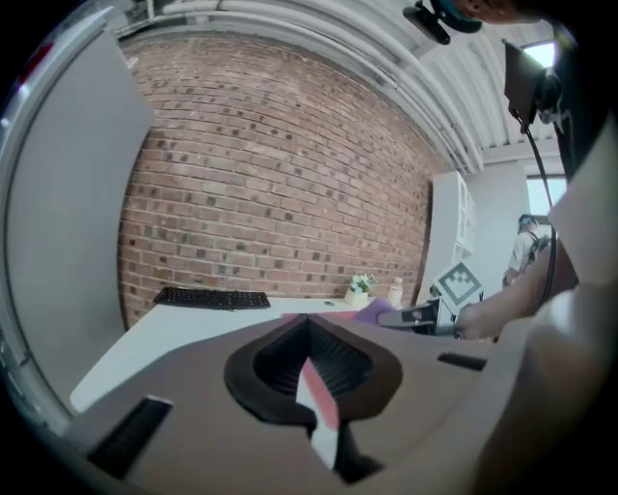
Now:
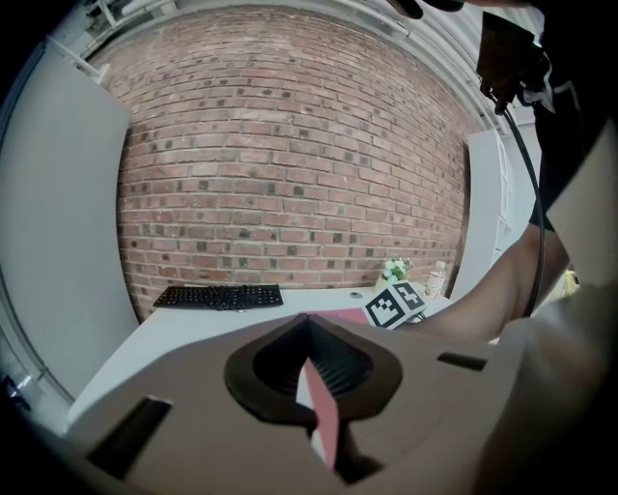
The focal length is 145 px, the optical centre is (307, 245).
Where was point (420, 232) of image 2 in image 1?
[384, 255]
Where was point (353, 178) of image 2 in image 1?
[332, 210]
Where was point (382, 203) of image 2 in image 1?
[353, 231]
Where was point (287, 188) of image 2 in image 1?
[280, 213]
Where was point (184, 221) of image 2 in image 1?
[188, 229]
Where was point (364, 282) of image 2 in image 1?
[335, 294]
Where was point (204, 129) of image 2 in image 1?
[218, 152]
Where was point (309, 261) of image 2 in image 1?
[291, 274]
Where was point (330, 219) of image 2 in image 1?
[311, 241]
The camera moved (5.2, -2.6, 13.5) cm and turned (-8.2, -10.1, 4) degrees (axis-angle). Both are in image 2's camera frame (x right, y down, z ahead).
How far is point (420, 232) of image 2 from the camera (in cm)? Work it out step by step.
Match in image 1: (384, 255)
Lens distortion: too large to triangulate
Estimated depth ≈ 73.3 cm
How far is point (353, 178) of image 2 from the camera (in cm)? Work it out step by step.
Match in image 1: (332, 210)
Lens distortion: small
Without the rotation = (332, 210) rotated by (8.2, 10.1, -4) degrees = (358, 182)
Shift in x = 358 − 353 = 5 px, too small to triangulate
Estimated depth ≈ 57.5 cm
